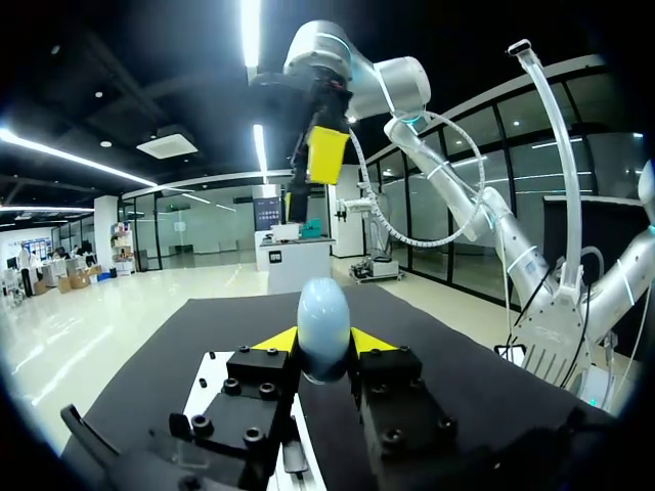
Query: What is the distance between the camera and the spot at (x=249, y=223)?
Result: The camera is 4.96 m from the spot at (x=249, y=223).
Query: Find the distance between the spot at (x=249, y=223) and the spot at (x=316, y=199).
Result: Straight line: 1.74 m.
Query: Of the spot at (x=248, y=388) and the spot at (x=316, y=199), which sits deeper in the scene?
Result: The spot at (x=316, y=199) is farther.
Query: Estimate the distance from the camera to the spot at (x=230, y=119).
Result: It's about 2.61 m away.
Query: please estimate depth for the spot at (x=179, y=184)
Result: The spot at (x=179, y=184) sits about 4.32 m away.
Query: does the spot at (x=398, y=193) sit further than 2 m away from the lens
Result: Yes
